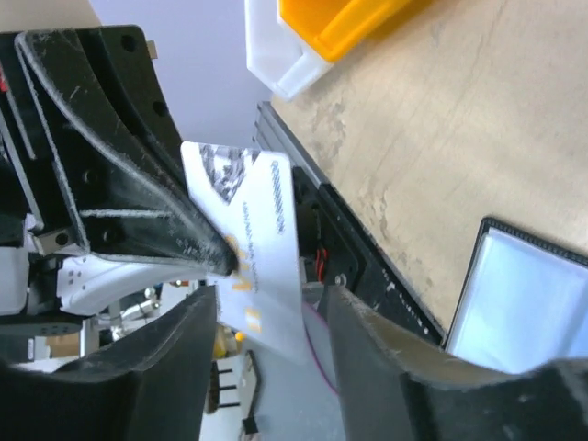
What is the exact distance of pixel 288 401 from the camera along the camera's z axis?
58.6cm

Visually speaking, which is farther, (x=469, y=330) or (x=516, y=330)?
(x=469, y=330)

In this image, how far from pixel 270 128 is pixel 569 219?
48.0 centimetres

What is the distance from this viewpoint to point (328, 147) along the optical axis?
0.462 m

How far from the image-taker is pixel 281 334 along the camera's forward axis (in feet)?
0.511

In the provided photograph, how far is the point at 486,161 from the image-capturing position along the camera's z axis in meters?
0.259

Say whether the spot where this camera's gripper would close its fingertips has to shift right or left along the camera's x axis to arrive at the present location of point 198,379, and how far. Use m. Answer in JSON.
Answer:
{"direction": "left", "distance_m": 0.018}

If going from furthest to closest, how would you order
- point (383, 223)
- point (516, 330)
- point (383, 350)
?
point (383, 223) > point (516, 330) > point (383, 350)

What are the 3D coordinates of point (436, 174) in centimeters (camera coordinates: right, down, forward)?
(10.5, -3.4, 30.0)

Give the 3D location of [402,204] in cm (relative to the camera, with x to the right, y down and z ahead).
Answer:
(9.1, -1.3, 33.9)

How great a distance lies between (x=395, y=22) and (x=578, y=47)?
0.167m

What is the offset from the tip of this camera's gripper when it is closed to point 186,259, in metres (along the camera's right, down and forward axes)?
(-0.036, -0.012, 0.018)

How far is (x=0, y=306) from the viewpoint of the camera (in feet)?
1.293

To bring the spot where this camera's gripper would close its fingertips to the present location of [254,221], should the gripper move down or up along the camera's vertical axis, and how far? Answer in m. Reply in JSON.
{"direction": "up", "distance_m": 0.028}

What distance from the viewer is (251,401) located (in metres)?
0.731

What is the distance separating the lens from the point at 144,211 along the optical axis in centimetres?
16.8

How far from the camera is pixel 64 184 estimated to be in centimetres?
17.3

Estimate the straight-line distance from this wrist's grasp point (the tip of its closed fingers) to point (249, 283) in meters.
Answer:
0.013

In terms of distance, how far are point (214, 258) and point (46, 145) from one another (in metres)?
0.091

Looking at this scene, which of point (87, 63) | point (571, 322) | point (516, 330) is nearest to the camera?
point (87, 63)

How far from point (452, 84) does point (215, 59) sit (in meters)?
0.424

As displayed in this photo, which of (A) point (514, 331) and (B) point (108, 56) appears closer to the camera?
(B) point (108, 56)

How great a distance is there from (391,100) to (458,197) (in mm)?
114

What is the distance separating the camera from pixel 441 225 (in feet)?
0.977

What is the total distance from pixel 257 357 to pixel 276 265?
639 millimetres

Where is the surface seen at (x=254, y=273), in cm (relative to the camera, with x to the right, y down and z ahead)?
(-1.5, 2.0, 15.2)

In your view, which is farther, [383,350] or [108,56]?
[108,56]
